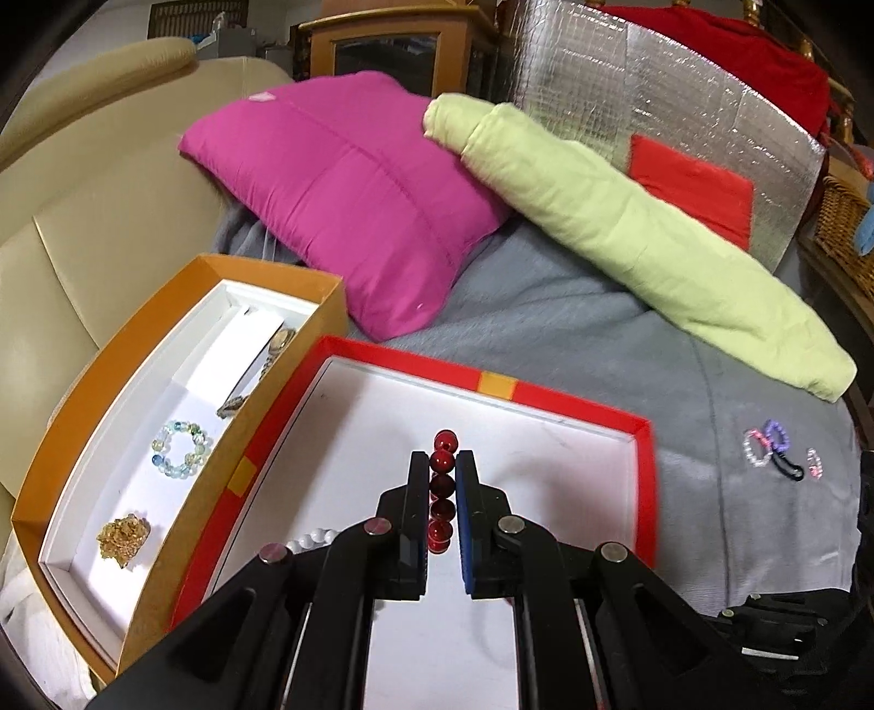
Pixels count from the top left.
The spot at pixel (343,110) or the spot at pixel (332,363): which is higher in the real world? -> the spot at pixel (343,110)
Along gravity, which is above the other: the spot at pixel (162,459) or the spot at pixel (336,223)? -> the spot at pixel (336,223)
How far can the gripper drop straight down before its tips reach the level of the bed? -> about 8.5 cm
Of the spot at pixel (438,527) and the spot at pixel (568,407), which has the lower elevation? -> the spot at pixel (568,407)
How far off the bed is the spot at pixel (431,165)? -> about 10.8 cm
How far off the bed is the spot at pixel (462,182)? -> about 8.9 cm
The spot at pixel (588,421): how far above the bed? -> about 1.6 cm
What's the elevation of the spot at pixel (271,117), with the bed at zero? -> about 17.4 cm
